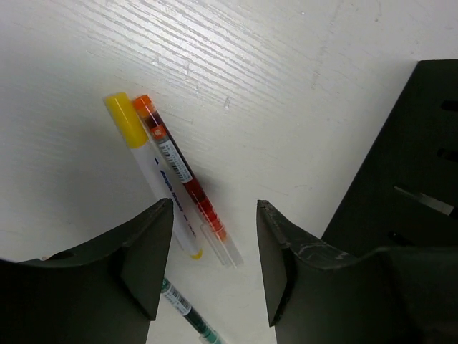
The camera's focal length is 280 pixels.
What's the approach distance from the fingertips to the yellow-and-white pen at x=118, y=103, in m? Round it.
0.05 m
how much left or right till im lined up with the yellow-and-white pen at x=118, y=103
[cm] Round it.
left by 5 cm
